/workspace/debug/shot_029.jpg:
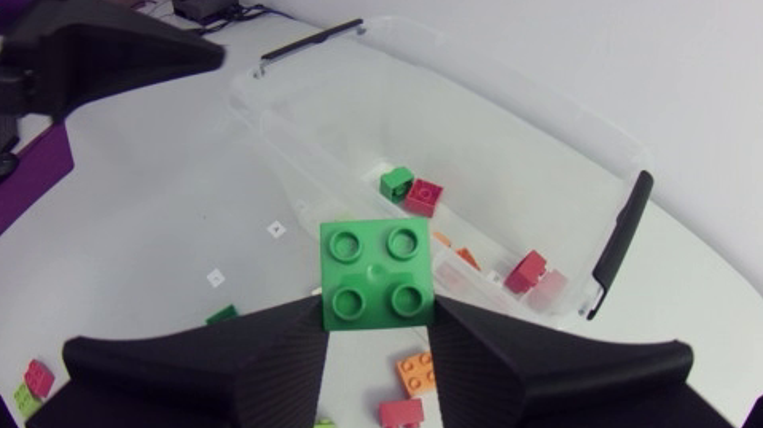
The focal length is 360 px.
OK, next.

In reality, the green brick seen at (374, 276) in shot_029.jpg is 0.030 m wide.
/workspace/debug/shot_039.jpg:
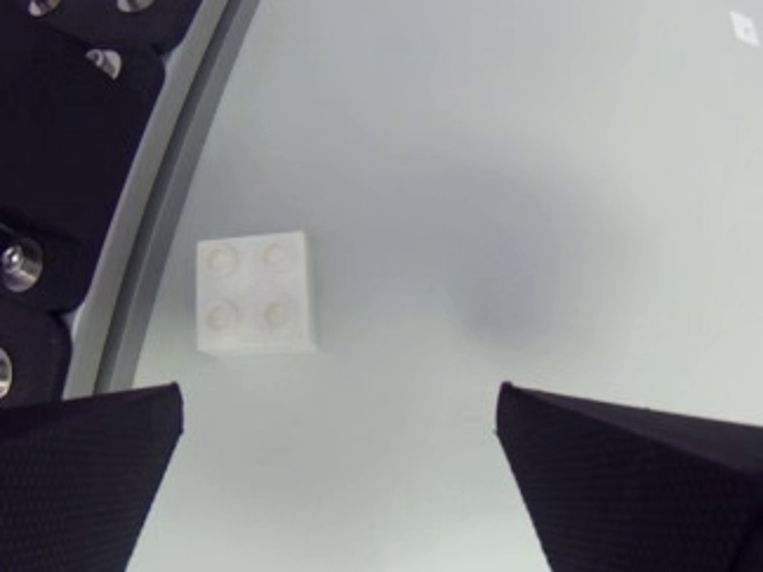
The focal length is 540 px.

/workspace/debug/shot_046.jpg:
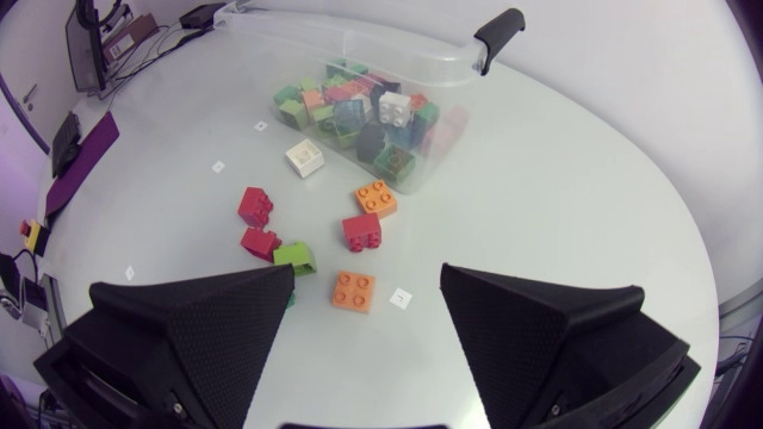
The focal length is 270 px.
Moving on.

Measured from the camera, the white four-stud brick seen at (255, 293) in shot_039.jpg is 0.145 m away.
